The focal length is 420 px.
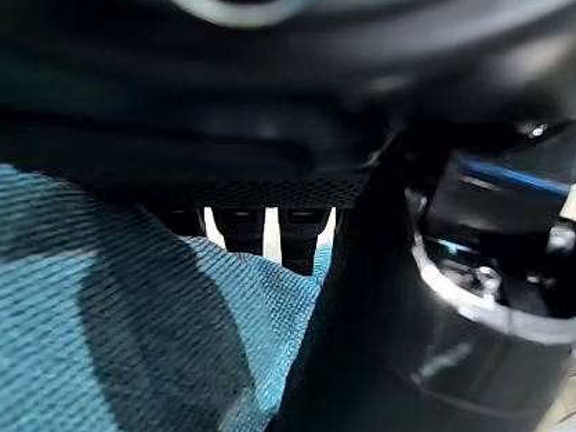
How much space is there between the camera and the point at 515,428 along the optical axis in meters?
0.059

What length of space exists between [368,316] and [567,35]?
4.5cm

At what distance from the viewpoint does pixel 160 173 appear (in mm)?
74

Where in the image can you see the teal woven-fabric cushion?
(4, 428)

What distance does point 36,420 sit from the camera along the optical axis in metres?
0.069

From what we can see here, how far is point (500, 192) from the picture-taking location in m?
0.061

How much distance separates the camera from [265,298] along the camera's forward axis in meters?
0.107

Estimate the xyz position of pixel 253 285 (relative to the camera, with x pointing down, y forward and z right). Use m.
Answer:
(0.018, 0.107, -0.009)

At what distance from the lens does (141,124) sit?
6.3 cm

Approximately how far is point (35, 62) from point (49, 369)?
5.0 cm

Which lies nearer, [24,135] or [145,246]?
[24,135]

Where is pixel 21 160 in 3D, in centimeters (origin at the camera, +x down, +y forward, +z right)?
(-0.9, 7.1, -4.3)

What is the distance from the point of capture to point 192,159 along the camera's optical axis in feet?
0.229

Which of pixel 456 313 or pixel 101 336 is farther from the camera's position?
pixel 101 336

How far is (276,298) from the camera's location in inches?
4.53
